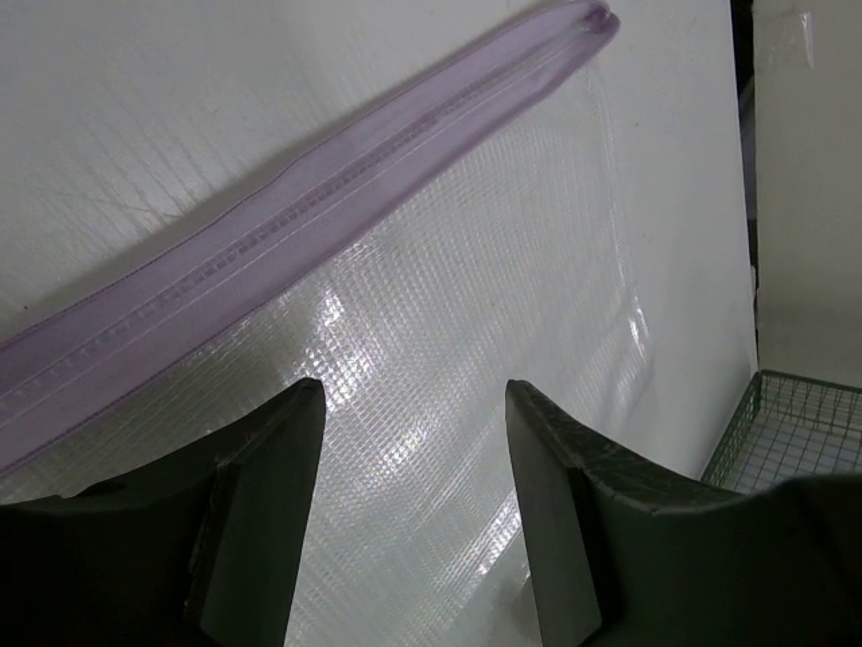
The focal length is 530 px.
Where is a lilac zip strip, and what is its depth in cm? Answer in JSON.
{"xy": [82, 360], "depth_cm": 11.7}
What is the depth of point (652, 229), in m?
0.324
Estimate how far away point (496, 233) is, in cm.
21.5
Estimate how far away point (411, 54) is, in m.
0.170
